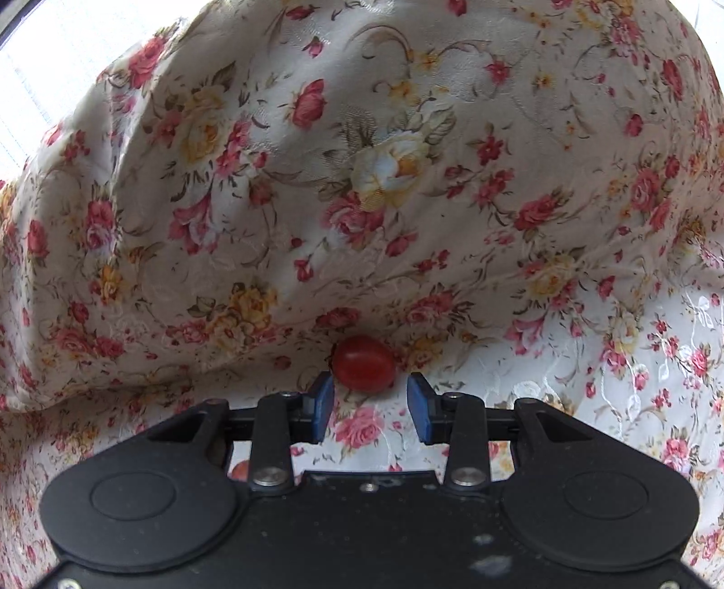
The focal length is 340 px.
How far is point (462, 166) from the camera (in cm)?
12.5
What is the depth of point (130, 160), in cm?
10.6
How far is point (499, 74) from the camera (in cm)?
10.4
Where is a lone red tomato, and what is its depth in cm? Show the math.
Pixel: (364, 369)
Edge pixels: (331, 351), (395, 378)
Size in pixels = sqrt((395 - 331)^2 + (378 - 351)^2) = 69 px
Real size ≈ 4.1 cm
Depth = focal length * real size / size in pixels = 340 * 4.1 / 69 = 20.2 cm
